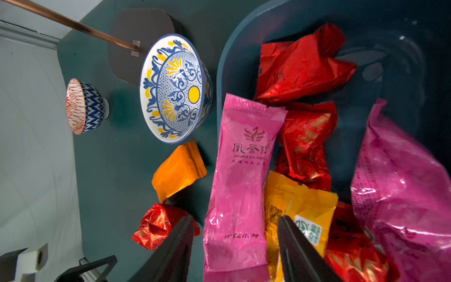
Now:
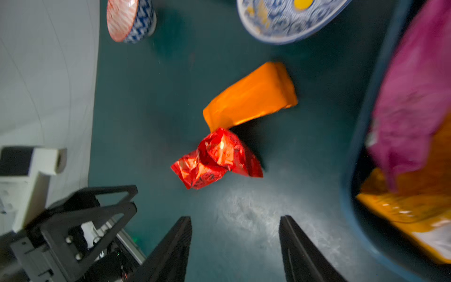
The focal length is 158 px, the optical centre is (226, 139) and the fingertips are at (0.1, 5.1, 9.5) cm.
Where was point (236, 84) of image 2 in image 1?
[165, 161]
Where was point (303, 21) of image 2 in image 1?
[197, 109]
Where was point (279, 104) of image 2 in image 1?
[191, 179]
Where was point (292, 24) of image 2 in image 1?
[191, 112]
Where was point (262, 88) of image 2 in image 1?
[179, 166]
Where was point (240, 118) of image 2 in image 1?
[170, 191]
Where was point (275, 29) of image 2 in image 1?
[181, 118]
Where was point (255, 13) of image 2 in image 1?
[160, 113]
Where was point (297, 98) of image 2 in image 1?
[206, 169]
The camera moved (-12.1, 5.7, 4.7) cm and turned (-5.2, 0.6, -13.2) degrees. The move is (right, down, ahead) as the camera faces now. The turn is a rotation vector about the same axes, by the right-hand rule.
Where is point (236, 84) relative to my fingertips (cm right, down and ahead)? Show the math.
In image 1: (165, 161)
Lens distortion: small
With the camera's turn undone = (165, 161) rotated by (5.2, -0.6, 13.2) degrees = (162, 132)
Parallax in x = 162 - 236 = -74 px
Pixels from centre = 162 - 226 = -64 px
Depth = (focal length · move right - pixels from centre · move ahead) / parallax = (158 · (-12.1) - (-64) · 4.7) / (-74) = (-1911.8 - (-300.8)) / (-74) = -1611 / (-74) = 21.8 cm
Right of the camera ≈ 1.3 cm
Down from the camera ≈ -7.0 cm
Offset = (right, down, depth) - fingertips = (1.3, -7.0, 21.8) - (0.1, 5.1, 9.5) = (1.2, -12.1, 12.3) cm
Between the fingers? no
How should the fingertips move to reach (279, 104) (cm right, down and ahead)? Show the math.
In image 1: (191, 179)
Lens distortion: small
With the camera's turn undone = (191, 179) rotated by (5.2, -0.6, 13.2) degrees = (183, 155)
Parallax in x = 183 - 279 = -96 px
Pixels from centre = 183 - 226 = -43 px
Depth = (focal length · move right - pixels from centre · move ahead) / parallax = (158 · (-12.1) - (-43) · 4.7) / (-96) = (-1911.8 - (-202.1)) / (-96) = -1709.7 / (-96) = 17.8 cm
Right of the camera ≈ 5.9 cm
Down from the camera ≈ -3.6 cm
Offset = (right, down, depth) - fingertips = (5.9, -3.6, 17.8) - (0.1, 5.1, 9.5) = (5.8, -8.7, 8.3) cm
Between the fingers? no
